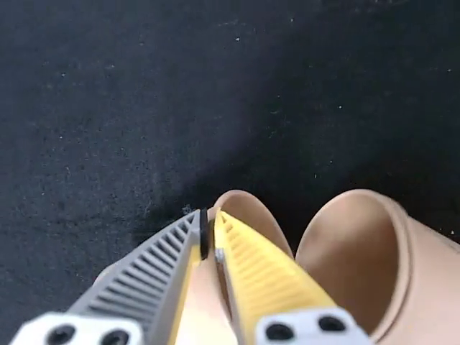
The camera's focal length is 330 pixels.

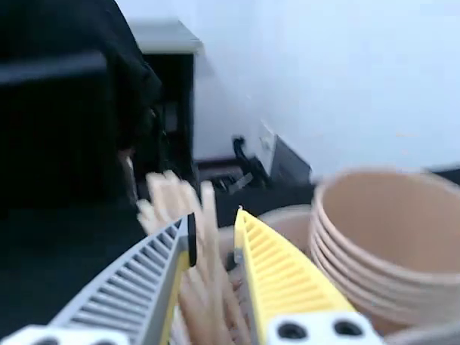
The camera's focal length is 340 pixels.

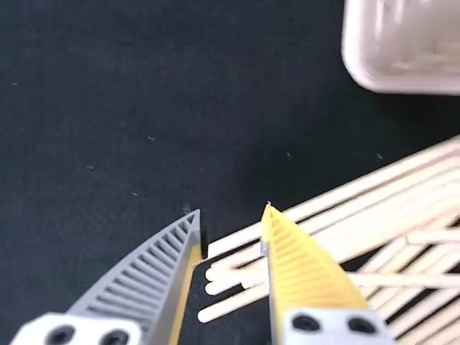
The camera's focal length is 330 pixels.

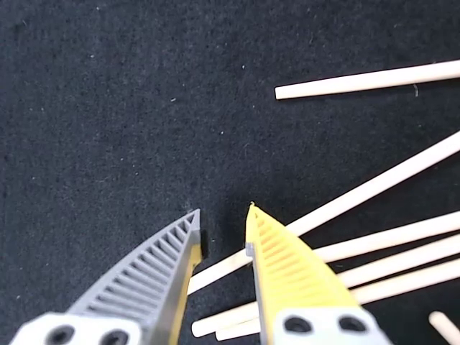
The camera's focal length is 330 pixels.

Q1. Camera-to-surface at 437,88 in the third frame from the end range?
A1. 29.6 inches

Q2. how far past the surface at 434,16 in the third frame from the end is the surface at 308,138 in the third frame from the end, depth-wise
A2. 20.0 inches

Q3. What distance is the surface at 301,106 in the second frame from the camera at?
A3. 49.1 inches

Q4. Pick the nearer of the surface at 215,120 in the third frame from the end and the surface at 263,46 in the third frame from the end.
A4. The surface at 263,46 in the third frame from the end

